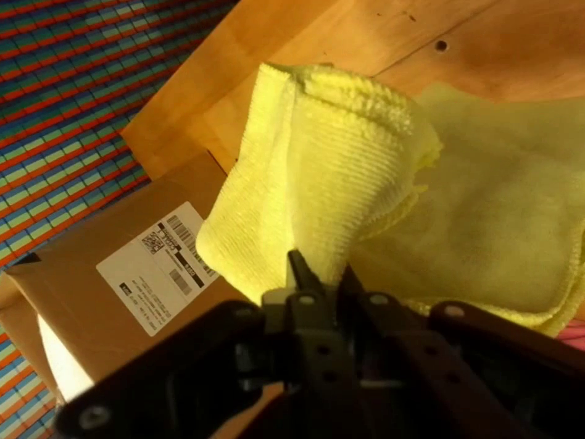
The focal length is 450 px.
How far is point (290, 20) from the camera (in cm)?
46.3
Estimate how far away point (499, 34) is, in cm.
35.3
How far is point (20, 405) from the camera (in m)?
0.813
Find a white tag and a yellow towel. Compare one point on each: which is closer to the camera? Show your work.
White tag: pixel (157, 274), depth ≈ 53.6 cm
Yellow towel: pixel (339, 141), depth ≈ 15.0 cm
Depths: 15.0 < 53.6
Closer to the camera: yellow towel
